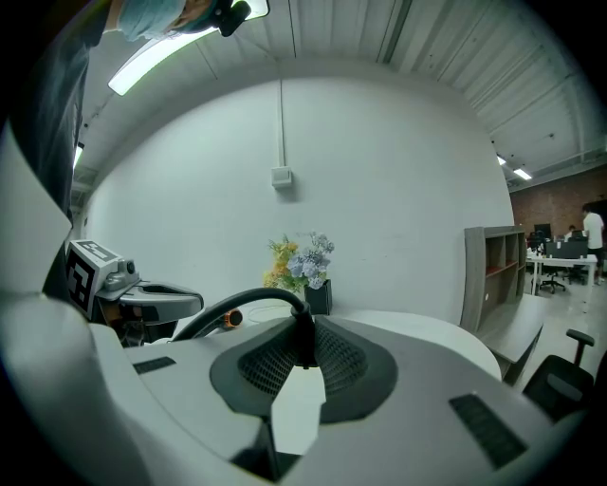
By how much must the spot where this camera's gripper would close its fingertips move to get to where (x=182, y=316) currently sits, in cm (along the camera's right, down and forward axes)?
(-13.6, 3.1, 1.9)

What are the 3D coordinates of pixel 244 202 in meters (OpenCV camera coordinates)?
(-0.298, -0.202, 0.653)

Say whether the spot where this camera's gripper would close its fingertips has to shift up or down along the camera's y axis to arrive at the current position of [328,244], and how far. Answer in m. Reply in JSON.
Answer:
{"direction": "up", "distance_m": 0.052}

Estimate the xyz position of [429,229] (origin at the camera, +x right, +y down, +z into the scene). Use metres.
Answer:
(0.658, -0.079, 0.622)

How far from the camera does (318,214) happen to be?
642 millimetres

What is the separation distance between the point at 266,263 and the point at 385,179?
0.718 metres

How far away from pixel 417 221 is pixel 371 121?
25.20 inches

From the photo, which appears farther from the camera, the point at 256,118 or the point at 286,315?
the point at 256,118

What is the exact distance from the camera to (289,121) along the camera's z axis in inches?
25.97

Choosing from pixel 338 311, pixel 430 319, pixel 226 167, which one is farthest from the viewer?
pixel 226 167

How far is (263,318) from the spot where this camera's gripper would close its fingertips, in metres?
0.507

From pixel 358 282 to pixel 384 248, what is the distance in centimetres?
20.5

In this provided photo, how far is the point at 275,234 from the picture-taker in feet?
2.113

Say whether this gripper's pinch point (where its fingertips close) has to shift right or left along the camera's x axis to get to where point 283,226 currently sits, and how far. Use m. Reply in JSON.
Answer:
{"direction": "left", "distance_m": 0.095}

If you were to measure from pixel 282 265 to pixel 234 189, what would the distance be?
485mm

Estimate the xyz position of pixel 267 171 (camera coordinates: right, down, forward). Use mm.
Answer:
(-186, -360, 654)

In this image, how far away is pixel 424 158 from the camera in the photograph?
0.633 m

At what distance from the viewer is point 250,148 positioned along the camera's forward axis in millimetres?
661

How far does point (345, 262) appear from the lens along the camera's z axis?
63.2 centimetres

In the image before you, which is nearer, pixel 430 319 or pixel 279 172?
pixel 430 319

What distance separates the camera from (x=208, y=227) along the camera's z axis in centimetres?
65.6

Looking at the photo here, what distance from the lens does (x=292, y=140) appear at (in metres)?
0.654

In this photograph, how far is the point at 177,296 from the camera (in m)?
0.137

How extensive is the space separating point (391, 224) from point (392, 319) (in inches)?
16.99

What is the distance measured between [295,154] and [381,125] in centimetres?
55.9

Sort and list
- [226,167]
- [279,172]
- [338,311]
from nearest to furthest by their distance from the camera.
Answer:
[338,311] < [279,172] < [226,167]

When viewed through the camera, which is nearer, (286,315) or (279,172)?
(286,315)
